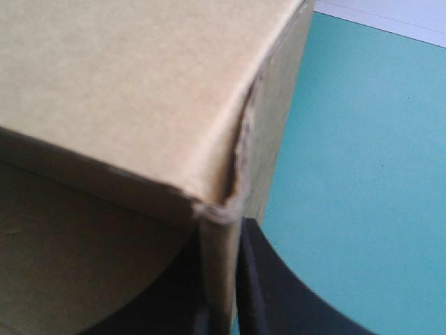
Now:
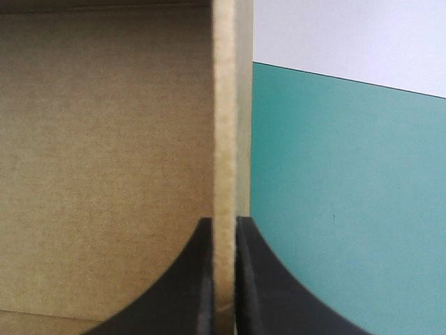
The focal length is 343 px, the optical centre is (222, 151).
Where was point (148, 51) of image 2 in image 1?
out of view
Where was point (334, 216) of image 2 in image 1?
[371, 156]
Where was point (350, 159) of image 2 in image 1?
[389, 98]
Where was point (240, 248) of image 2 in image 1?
on the gripper
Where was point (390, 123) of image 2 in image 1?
[434, 71]
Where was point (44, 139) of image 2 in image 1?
out of view
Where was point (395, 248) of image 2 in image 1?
out of view
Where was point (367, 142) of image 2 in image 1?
[408, 85]
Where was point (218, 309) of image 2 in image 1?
moved
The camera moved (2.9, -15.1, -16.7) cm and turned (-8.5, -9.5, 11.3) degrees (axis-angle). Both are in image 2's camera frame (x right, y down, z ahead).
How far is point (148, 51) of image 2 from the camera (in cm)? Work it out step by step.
Same point in image 1: out of view, so can't triangulate
Estimated depth ≈ 17.7 cm
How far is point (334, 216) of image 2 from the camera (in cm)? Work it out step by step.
Same point in image 1: (371, 156)
Lens distortion: small
Corrected for the turn = (371, 156) rotated by (8.5, 9.5, -11.3) degrees = (440, 64)
Disparity in y = 64 - 216 = -152 px
Pixels from centre = 64 - 151 = -87 px
Depth = (focal length * move down - pixels from centre * move ahead) / disparity = (343 * (-15.1) - (-87) * (-16.7)) / (-152) = (-5179.3 - 1452.9) / (-152) = -6632.2 / (-152) = 43.6 cm
